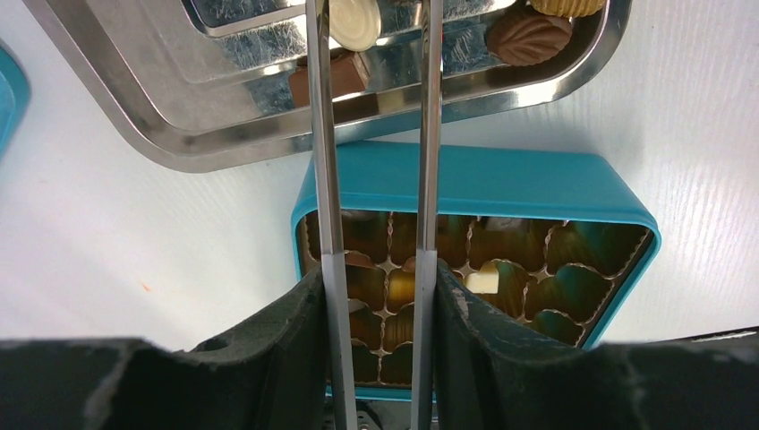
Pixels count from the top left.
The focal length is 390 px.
> If the camera pans left, will the tray near [183, 64] drift toward the middle of the frame?
Yes
> To protect a centred gripper from the teal box near [549, 239], on which side should a bumper pad go, left or right?
Right
